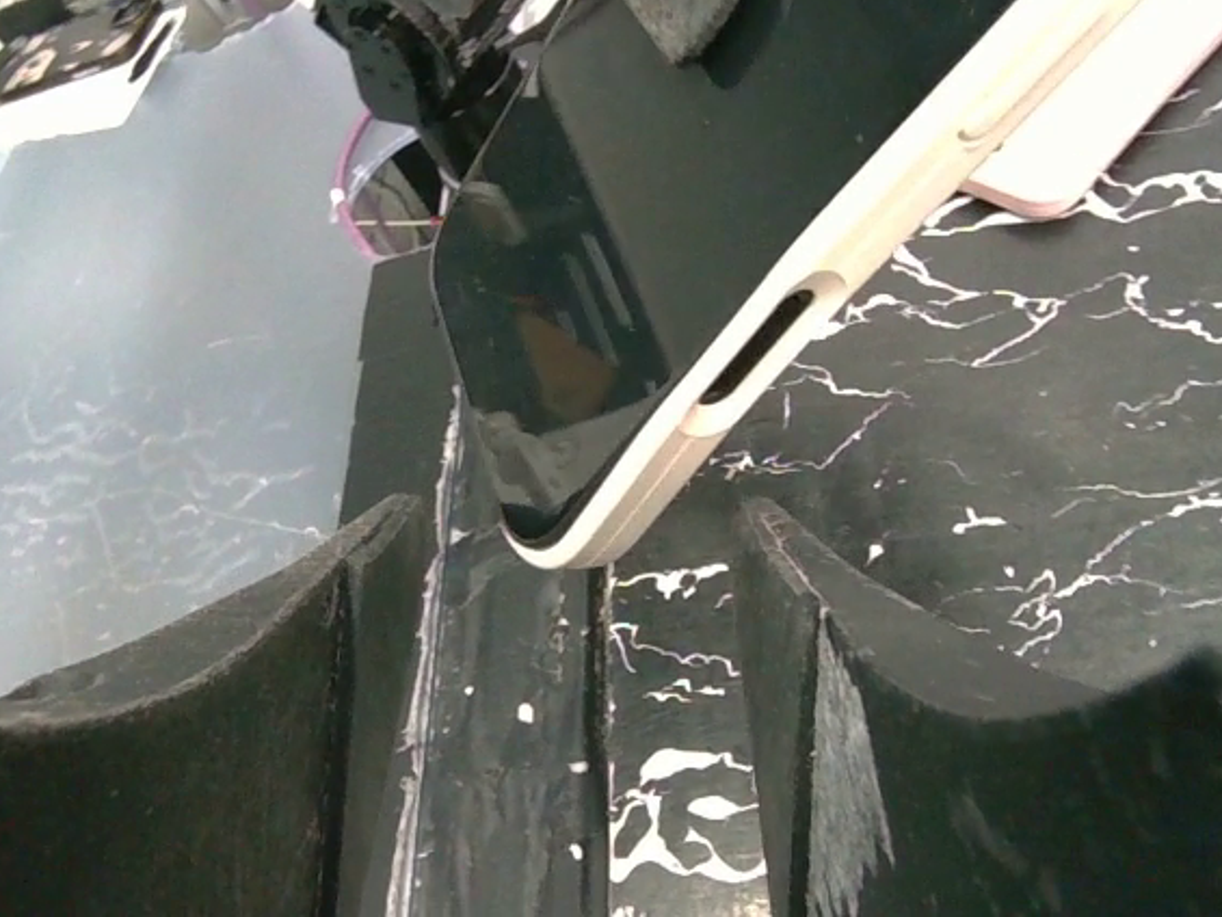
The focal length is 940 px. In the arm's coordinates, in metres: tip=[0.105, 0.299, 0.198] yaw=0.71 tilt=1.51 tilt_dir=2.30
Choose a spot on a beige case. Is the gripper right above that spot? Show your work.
Beige case: pixel (1076, 7)
Where the gripper would land: (573, 518)
Gap right in the picture ~ 0.073 m
Gap up in the picture ~ 0.001 m
Picture right, in the arm's axes = (cos(yaw), sin(yaw)) = (cos(0.71), sin(0.71)) = (0.758, 0.652)
Picture up, in the arm's axes = (-sin(yaw), cos(yaw)) = (-0.652, 0.758)
Move = gap right * picture right + gap up * picture up = 0.073 * (0.758, 0.652) + 0.001 * (-0.652, 0.758) = (0.055, 0.048) m
Target = tip + move = (0.105, 0.299) + (0.055, 0.048) = (0.160, 0.347) m
Length of the move = sqrt(0.055**2 + 0.048**2) = 0.073 m
Lined up (within 0.02 m)? 0.073 >= 0.02, so no
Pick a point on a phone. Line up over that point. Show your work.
Phone: pixel (1037, 176)
Where the gripper would land: (573, 518)
Gap right in the picture ~ 0.127 m
Gap up in the picture ~ 0.217 m
Picture right, in the arm's axes = (cos(yaw), sin(yaw)) = (cos(0.71), sin(0.71)) = (0.758, 0.652)
Picture up, in the arm's axes = (-sin(yaw), cos(yaw)) = (-0.652, 0.758)
Move = gap right * picture right + gap up * picture up = 0.127 * (0.758, 0.652) + 0.217 * (-0.652, 0.758) = (-0.045, 0.247) m
Target = tip + move = (0.105, 0.299) + (-0.045, 0.247) = (0.060, 0.546) m
Length of the move = sqrt((-0.045)**2 + 0.247**2) = 0.251 m
Lined up already (within 0.02 m)? 0.251 >= 0.02, so no
